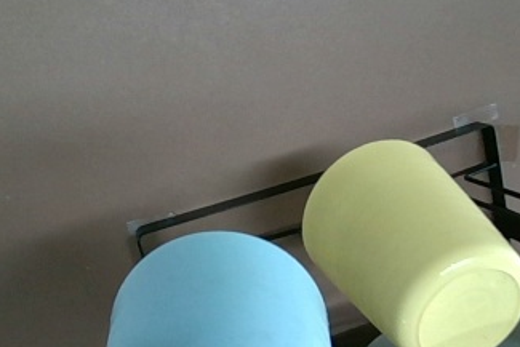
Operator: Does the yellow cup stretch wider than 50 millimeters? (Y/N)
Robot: Y
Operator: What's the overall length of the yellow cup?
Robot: 103 millimeters
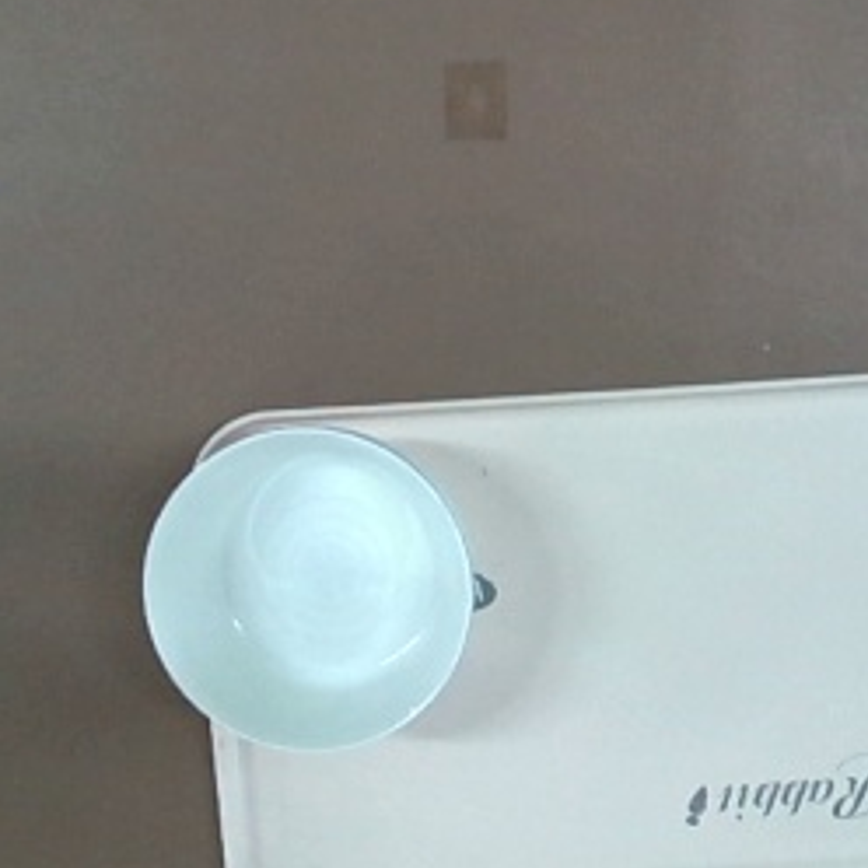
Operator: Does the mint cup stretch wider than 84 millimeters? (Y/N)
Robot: Y
